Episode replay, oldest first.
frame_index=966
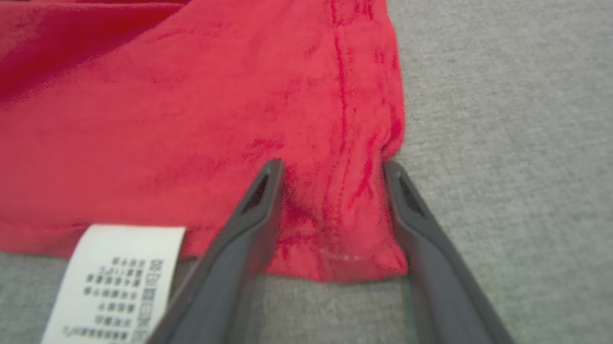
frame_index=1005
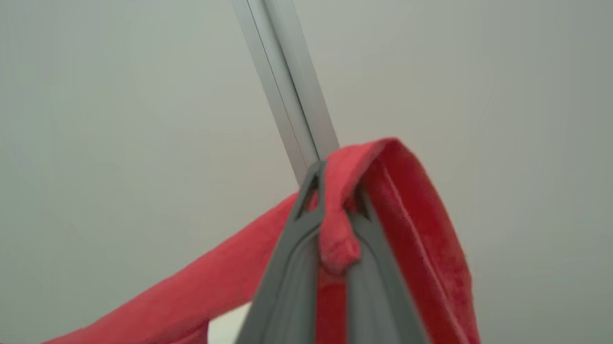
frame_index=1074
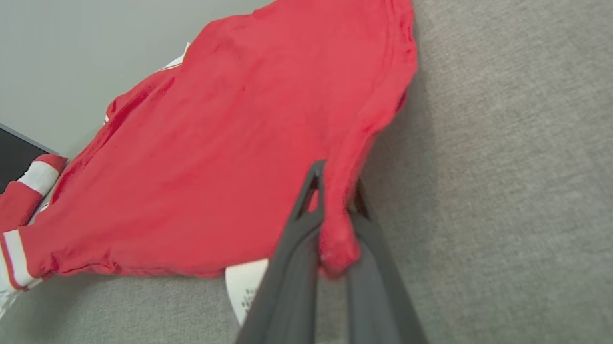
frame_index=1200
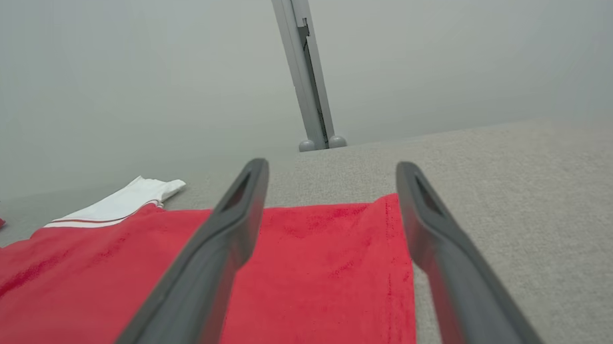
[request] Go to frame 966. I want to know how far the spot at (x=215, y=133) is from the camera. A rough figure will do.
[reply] 12 centimeters.
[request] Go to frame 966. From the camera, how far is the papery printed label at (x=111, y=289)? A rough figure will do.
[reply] 8 centimeters.
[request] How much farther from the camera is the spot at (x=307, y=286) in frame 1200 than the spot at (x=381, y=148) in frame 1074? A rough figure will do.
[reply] 8 centimeters.
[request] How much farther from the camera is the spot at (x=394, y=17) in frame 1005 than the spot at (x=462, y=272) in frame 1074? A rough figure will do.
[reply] 23 centimeters.
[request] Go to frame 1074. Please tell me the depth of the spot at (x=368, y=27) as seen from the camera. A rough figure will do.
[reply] 20 centimeters.
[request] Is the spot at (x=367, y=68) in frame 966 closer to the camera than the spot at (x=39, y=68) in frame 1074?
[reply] Yes.
